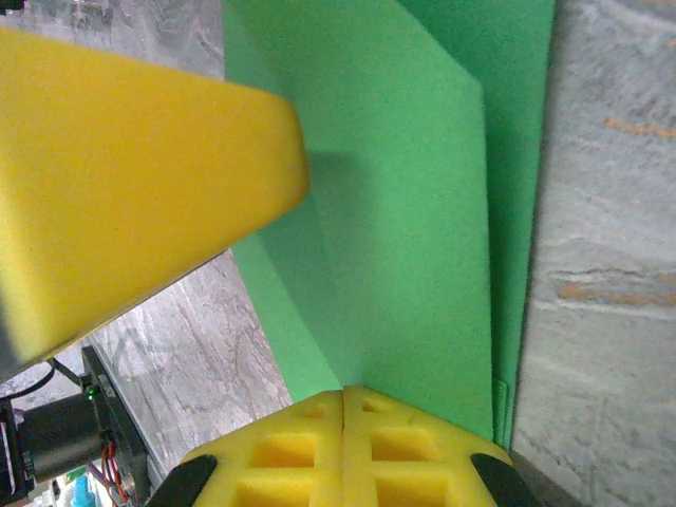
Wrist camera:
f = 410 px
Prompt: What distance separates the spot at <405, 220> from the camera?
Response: about 7.3 centimetres

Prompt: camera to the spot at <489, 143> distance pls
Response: about 6.0 centimetres

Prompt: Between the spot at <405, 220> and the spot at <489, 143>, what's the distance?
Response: about 2.0 centimetres

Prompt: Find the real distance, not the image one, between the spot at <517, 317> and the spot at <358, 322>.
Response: about 3.5 centimetres

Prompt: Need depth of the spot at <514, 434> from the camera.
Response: about 6.7 centimetres

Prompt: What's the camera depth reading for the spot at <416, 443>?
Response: about 7.1 centimetres

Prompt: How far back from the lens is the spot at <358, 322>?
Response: about 8.9 centimetres

